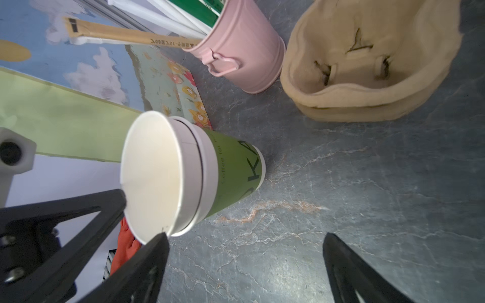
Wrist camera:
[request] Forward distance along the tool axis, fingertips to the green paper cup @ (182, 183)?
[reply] ~0.8 inches.
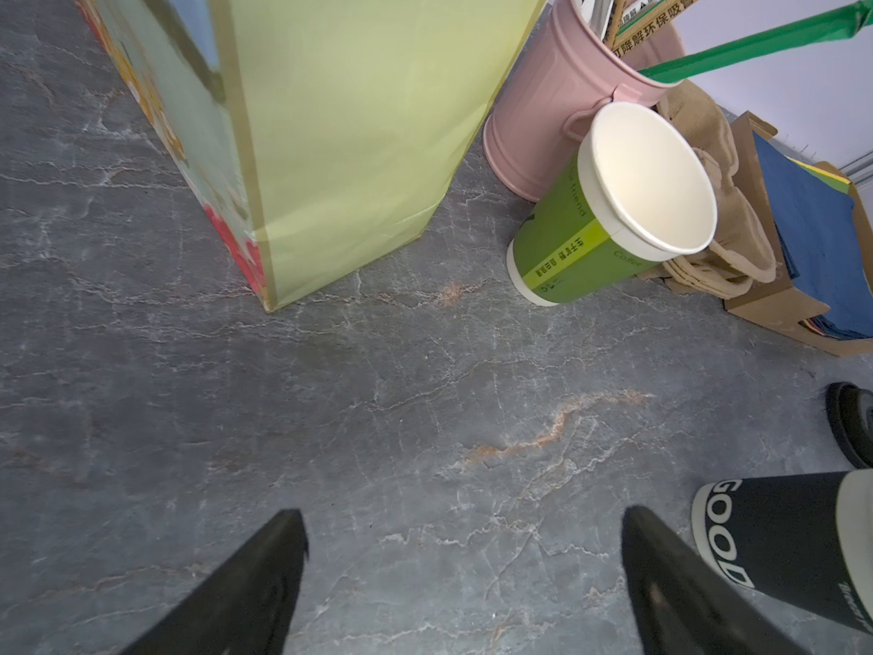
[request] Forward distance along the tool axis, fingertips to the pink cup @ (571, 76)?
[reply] ~7.9 inches.
